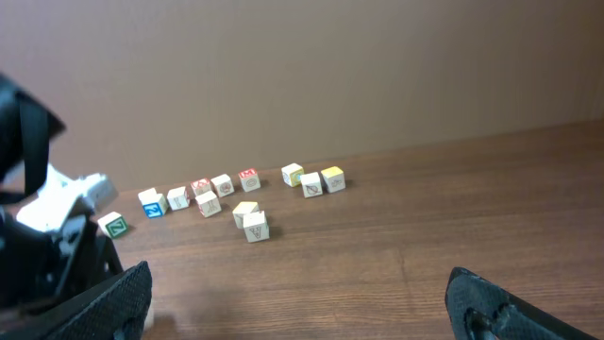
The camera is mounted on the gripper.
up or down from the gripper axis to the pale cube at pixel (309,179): down
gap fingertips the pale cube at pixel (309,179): 41.5 cm
